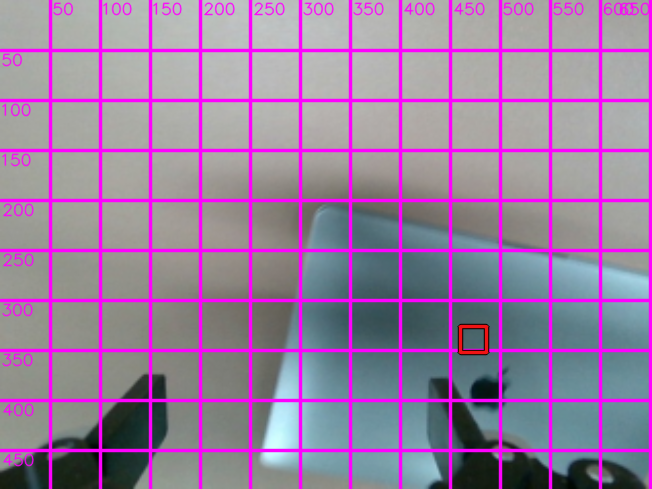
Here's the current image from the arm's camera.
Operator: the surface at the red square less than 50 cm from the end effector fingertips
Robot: Yes.
